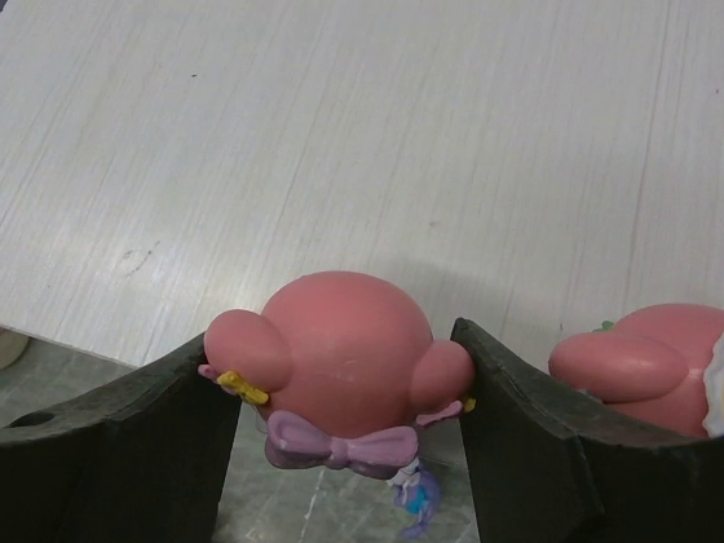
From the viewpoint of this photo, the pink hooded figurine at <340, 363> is 4.0 in away.
